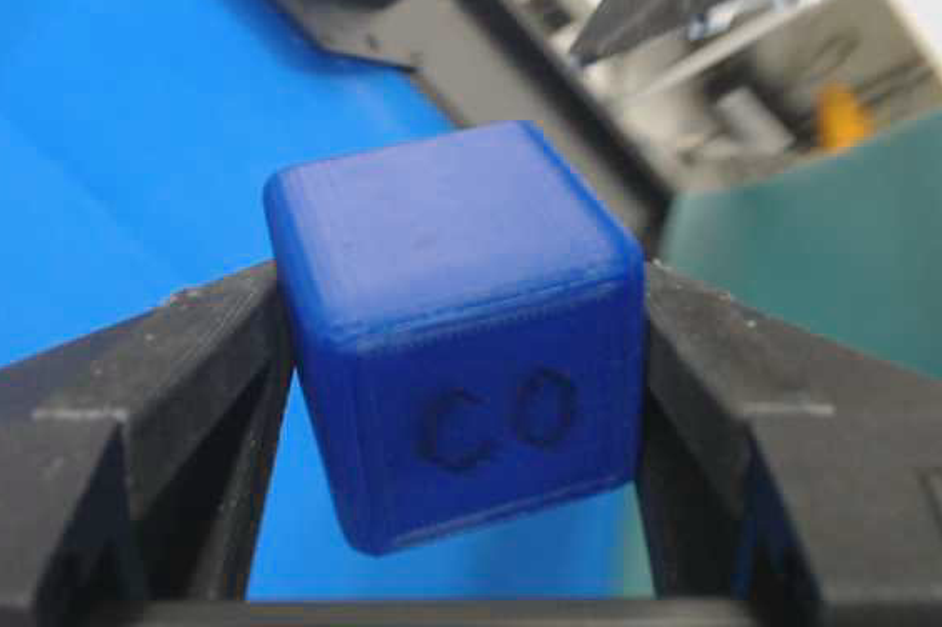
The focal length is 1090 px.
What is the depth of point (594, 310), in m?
0.12
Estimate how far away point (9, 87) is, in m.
0.47
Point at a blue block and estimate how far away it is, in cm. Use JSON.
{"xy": [460, 284], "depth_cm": 12.2}
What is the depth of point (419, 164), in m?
0.15
